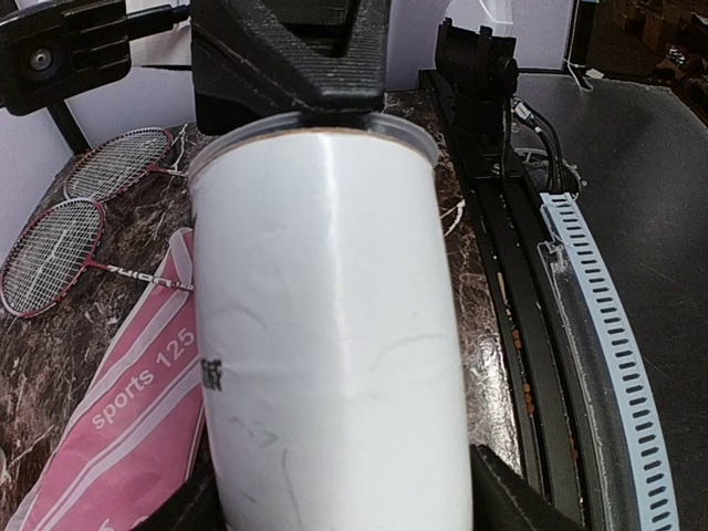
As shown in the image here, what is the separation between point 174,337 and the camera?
1.054 feet

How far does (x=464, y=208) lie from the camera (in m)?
0.381

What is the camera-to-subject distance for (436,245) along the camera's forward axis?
0.068m

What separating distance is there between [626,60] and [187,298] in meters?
3.641

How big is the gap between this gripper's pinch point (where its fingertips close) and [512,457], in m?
0.195

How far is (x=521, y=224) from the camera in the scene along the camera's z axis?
35.6 cm

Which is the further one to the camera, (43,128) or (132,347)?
(43,128)

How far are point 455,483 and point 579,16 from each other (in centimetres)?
72.5

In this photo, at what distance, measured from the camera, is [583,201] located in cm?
36.3

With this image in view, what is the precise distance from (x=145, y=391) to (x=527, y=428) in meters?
0.312

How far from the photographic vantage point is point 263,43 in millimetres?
74

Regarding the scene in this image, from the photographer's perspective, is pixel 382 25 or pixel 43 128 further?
pixel 43 128

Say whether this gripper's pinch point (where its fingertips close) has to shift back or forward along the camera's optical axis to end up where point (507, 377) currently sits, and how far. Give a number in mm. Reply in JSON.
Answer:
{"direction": "forward", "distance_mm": 176}

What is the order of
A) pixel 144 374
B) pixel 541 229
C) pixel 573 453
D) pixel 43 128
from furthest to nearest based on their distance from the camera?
pixel 43 128 → pixel 541 229 → pixel 144 374 → pixel 573 453

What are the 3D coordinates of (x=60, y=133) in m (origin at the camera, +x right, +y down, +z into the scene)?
(-0.612, -0.288, 0.623)

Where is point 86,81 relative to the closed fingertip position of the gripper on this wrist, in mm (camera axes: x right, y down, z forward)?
(-92, -119, 7)

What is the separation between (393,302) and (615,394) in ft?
0.952

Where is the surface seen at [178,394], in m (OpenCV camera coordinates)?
(-0.139, 0.106, 0.286)

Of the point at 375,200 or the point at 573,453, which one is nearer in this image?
the point at 375,200

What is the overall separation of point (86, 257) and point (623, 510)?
613 millimetres

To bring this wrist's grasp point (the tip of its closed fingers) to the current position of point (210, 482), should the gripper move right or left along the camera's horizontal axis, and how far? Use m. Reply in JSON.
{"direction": "left", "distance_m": 0.033}

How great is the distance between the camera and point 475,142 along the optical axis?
0.427 meters

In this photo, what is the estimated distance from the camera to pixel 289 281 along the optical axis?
5.8 cm

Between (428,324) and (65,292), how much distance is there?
0.480 m

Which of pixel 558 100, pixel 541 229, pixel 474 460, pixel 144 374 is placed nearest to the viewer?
pixel 474 460

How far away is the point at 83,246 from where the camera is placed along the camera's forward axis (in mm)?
429

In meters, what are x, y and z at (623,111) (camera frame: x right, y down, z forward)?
(0.459, -0.257, 0.472)
